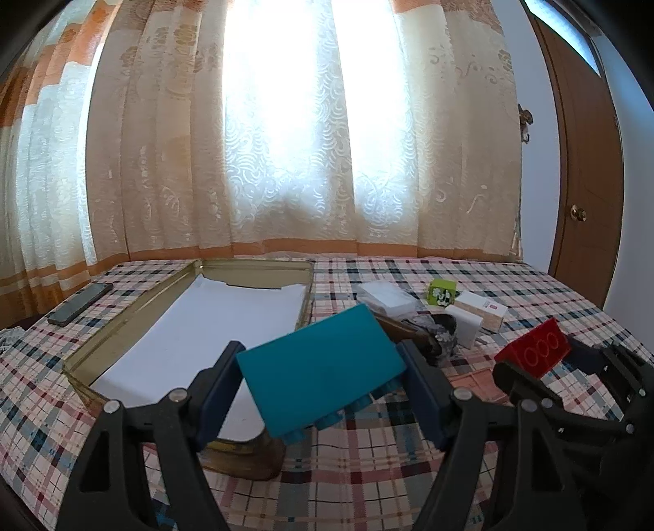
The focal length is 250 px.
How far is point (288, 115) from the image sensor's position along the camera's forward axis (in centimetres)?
43.3

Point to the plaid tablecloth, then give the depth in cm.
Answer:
(368, 469), 12.9 cm

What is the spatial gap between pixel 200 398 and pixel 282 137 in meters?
0.520

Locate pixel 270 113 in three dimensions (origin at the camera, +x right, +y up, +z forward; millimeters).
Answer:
(-103, 347, 432)

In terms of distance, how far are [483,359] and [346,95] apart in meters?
0.515

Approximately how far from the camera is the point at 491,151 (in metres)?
0.438

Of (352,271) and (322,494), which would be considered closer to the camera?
(322,494)

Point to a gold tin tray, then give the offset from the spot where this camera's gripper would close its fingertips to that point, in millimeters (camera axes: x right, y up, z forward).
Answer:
(122, 326), offset (-216, -17, 77)

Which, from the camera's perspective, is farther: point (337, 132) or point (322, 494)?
point (337, 132)

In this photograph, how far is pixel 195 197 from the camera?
480 millimetres

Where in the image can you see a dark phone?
(80, 304)

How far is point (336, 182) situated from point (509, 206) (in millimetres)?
467

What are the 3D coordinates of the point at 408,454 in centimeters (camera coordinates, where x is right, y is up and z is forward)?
(6.3, -12.4, 13.7)

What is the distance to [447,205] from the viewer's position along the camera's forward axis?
510 mm

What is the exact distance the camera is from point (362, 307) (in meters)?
0.113

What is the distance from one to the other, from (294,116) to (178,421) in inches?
20.97

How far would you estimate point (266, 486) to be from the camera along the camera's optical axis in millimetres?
115

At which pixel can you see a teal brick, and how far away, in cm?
(321,367), 9.5 cm

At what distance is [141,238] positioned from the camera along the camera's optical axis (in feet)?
1.679

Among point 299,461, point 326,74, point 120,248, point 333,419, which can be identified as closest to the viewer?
point 333,419

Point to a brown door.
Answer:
(584, 184)

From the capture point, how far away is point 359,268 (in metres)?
0.490
